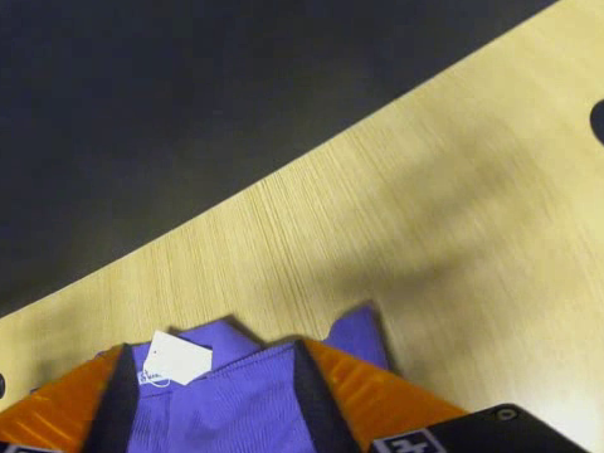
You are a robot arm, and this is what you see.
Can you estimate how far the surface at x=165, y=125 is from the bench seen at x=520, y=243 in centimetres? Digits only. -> 27.0
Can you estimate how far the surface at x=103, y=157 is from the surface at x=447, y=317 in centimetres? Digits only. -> 27.4
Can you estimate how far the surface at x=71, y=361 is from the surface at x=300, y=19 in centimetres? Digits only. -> 45.7
